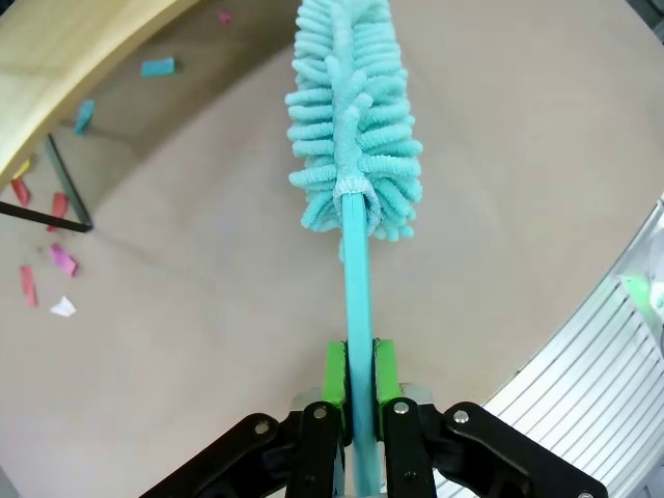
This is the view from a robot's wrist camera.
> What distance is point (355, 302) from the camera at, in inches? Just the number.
5.6
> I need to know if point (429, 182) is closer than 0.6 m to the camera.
yes
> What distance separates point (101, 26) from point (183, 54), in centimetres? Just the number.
18.1
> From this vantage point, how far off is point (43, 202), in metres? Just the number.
0.350
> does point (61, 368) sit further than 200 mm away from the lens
yes
